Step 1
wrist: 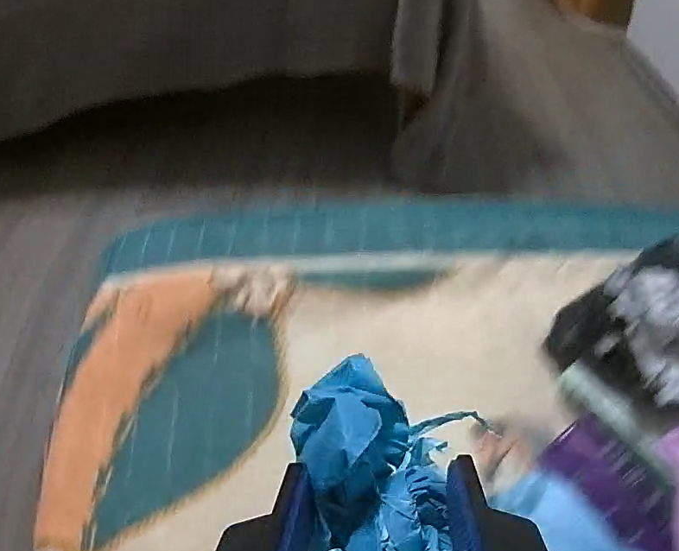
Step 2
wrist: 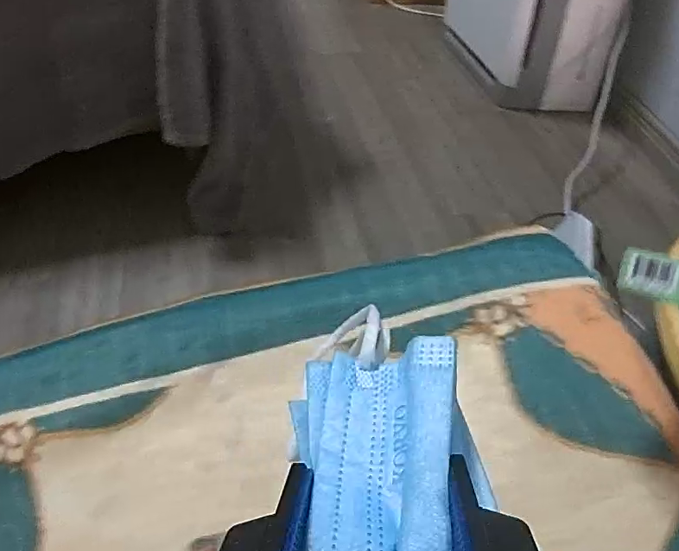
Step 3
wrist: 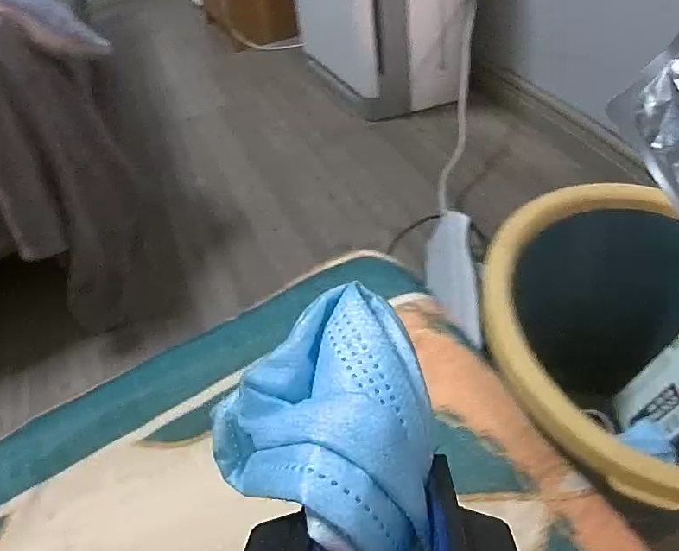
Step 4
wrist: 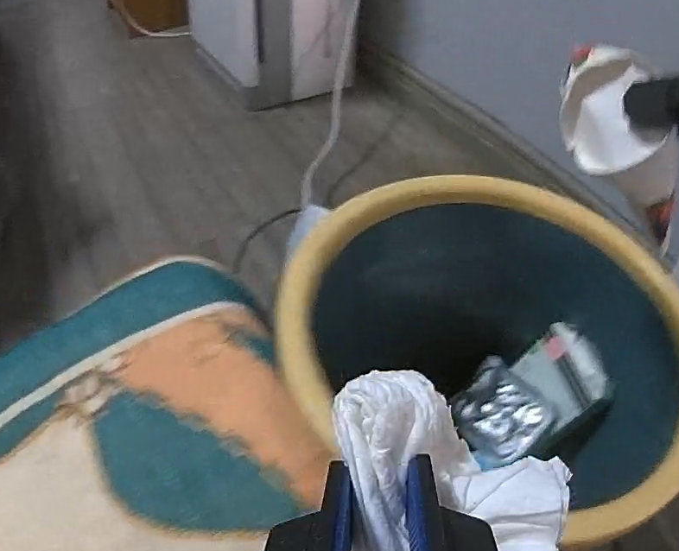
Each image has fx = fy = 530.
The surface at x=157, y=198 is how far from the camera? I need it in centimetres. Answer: 79.3
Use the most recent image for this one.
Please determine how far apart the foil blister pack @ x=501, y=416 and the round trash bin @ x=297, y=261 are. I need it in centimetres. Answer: 21.2
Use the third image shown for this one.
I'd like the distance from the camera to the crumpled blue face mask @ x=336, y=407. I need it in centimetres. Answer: 9.6
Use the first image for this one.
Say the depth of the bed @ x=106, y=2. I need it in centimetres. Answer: 61.6
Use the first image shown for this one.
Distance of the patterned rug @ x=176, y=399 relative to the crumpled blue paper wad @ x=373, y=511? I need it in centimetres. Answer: 16.6
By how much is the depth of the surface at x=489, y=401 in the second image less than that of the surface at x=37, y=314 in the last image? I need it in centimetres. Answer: 32.8
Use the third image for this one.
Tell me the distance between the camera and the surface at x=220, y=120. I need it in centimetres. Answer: 112.1
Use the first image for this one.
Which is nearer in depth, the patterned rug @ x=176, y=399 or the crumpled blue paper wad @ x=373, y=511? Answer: crumpled blue paper wad
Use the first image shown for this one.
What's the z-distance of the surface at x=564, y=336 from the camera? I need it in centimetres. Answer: 24.7
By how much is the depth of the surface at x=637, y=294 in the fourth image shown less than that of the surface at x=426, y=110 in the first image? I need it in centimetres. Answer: 36.2
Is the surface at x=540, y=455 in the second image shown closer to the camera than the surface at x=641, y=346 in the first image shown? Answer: no
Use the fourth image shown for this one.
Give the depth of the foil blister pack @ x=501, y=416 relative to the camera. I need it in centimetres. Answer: 39.4
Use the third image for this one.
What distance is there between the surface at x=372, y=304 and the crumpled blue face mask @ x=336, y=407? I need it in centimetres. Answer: 2.9
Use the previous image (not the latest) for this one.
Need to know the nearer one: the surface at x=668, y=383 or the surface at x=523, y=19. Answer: surface at x=668, y=383
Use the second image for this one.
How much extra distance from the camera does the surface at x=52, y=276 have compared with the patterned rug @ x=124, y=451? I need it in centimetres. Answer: 41.0
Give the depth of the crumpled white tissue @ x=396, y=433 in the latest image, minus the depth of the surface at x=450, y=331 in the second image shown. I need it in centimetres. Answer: -21.6
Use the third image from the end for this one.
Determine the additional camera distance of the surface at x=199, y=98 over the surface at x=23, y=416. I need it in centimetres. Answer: 32.5
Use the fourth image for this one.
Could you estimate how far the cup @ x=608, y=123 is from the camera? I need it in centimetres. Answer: 18.0
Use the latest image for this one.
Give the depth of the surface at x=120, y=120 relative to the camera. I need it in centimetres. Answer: 98.9
